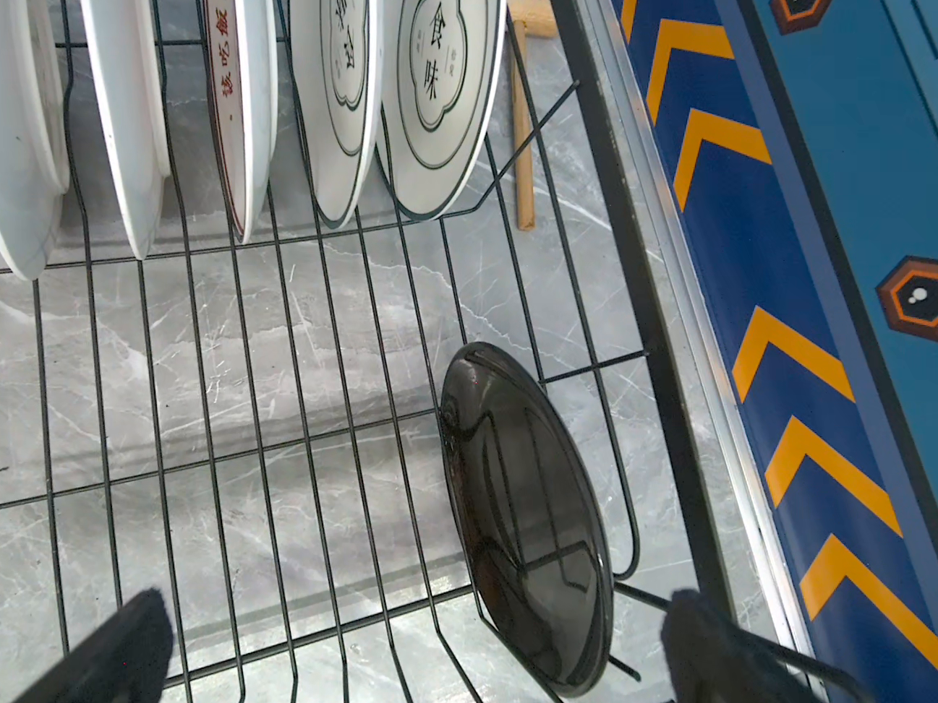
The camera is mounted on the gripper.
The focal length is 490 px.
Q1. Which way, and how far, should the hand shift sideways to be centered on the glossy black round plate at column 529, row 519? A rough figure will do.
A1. right: 5 cm

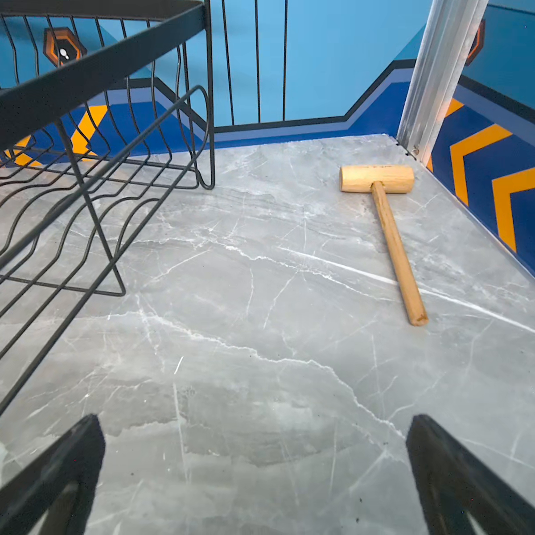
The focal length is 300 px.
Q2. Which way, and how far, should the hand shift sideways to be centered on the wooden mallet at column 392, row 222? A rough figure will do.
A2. right: 12 cm

